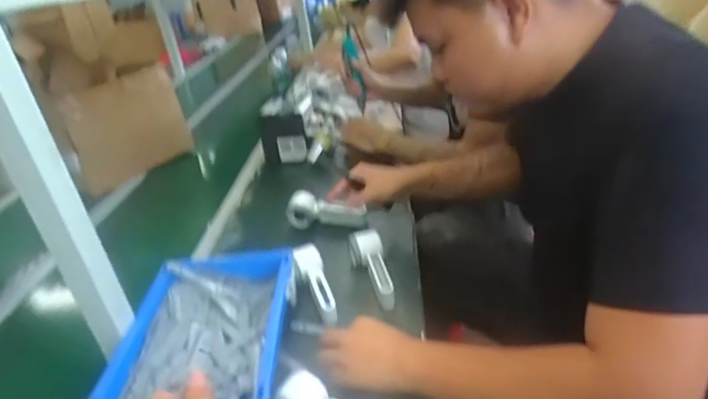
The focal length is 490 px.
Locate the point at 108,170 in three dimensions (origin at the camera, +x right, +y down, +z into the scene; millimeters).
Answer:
(-728, -85, 1440)

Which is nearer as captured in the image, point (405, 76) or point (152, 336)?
point (152, 336)

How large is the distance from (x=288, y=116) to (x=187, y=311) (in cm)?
66.6

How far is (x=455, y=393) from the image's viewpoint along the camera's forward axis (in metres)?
0.51

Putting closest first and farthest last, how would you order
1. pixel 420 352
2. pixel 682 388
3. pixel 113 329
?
pixel 682 388, pixel 420 352, pixel 113 329

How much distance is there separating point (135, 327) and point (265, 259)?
0.711 feet

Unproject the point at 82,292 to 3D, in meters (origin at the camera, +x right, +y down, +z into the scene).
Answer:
(-0.341, 0.117, 0.611)

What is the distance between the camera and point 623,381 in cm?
42.1

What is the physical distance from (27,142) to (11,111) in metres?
0.03

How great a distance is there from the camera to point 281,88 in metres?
2.47

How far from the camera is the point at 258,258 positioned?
2.662ft

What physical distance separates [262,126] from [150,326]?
2.232 ft

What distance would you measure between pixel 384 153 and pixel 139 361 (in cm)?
73.8

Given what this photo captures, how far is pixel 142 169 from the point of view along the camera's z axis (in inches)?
58.51

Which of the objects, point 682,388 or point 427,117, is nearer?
point 682,388

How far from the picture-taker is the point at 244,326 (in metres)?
0.68

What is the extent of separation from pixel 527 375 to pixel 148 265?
3.297 ft

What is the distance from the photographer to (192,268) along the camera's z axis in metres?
0.77

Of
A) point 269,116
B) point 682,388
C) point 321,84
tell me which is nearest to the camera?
point 682,388

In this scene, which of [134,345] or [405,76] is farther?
[405,76]

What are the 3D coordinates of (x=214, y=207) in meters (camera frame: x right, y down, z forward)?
(-0.394, 0.023, 1.375)

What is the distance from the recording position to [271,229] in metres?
1.08

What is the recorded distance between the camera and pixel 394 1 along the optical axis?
0.59 meters
